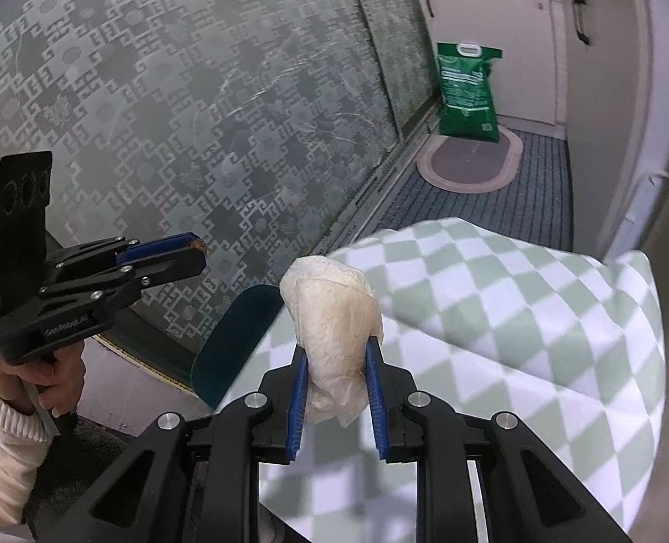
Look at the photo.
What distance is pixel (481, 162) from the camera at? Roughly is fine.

about 37 inches

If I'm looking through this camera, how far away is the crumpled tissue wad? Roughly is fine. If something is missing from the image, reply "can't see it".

about 4 inches

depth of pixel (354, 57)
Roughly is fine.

about 25 inches

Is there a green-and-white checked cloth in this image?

yes

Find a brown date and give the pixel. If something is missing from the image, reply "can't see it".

can't see it

